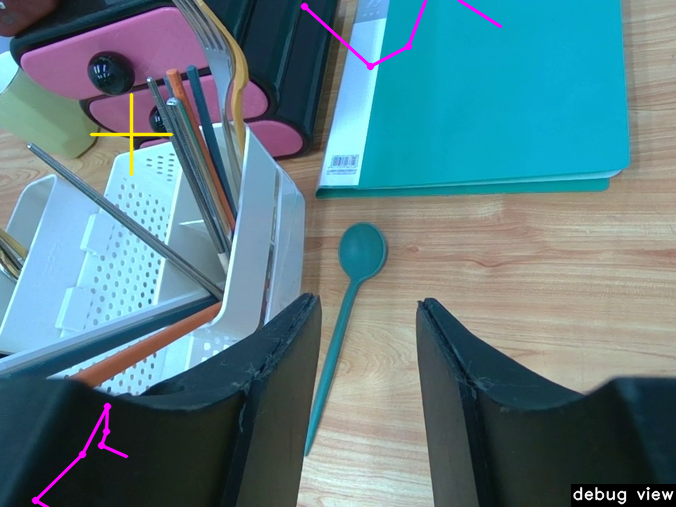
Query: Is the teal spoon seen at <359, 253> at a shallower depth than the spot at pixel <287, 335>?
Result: nope
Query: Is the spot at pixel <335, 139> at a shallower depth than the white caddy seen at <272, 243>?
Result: nope
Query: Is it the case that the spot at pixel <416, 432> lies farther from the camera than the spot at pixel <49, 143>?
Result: nope
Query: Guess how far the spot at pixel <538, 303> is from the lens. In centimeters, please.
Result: approx. 30.0 cm
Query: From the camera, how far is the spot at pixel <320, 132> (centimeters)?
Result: approx. 44.5 cm
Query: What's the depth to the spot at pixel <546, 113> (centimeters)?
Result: approx. 33.0 cm
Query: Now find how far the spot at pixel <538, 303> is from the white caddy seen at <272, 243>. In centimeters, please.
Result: approx. 18.3 cm
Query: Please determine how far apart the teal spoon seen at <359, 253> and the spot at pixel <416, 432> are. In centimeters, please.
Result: approx. 13.8 cm
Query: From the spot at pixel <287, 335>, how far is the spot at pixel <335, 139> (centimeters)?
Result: approx. 32.4 cm
